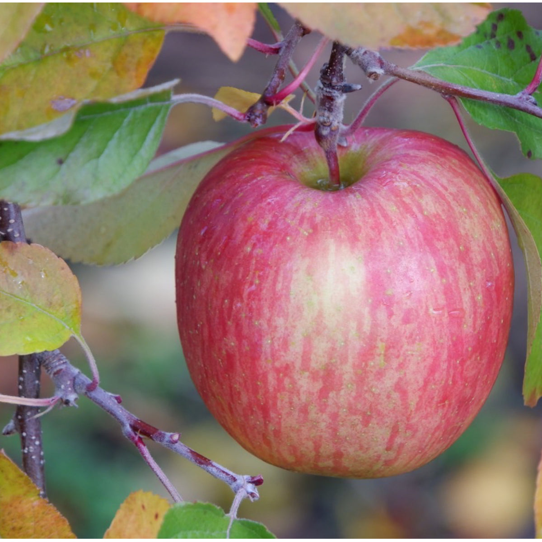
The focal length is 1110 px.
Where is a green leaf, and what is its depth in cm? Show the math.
Location: (131, 208)
Edge pixels: (51, 247), (285, 128)
Size in pixels = sqrt((285 - 51)**2 + (247 - 128)**2) = 263 px
Real size ~ 7.3 cm
Depth = focal length * real size / size in pixels = 1110 * 7.3 / 263 = 30.8 cm
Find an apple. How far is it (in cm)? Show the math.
Location: (343, 298)
Edge pixels: (324, 472), (365, 128)
Size in pixels = sqrt((365 - 324)**2 + (472 - 128)**2) = 346 px
Real size ~ 8.2 cm
Depth = focal length * real size / size in pixels = 1110 * 8.2 / 346 = 26.3 cm
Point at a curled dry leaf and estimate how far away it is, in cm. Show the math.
Location: (239, 100)
Edge pixels: (216, 98), (295, 96)
Size in pixels = sqrt((295 - 216)**2 + (98 - 96)**2) = 79 px
Real size ~ 2.0 cm
Depth = focal length * real size / size in pixels = 1110 * 2.0 / 79 = 28.1 cm
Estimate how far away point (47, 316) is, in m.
0.256
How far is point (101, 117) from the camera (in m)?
0.231
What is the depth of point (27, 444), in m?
0.281
